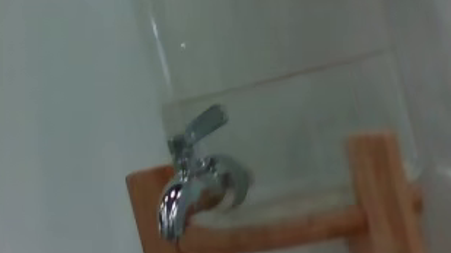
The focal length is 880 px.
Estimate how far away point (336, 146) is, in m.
0.494
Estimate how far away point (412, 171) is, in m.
0.497
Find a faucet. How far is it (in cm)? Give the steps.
Position in the image: (199, 177)
Edges: (173, 136), (213, 208)
Size in pixels = √((213 - 173)² + (208 - 136)²) = 82 px
True size ≈ 4.6 cm
Distance from the camera = focal length × true size / size in pixels = 880 × 4.6 / 82 = 49.4 cm
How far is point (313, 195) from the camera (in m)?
0.495
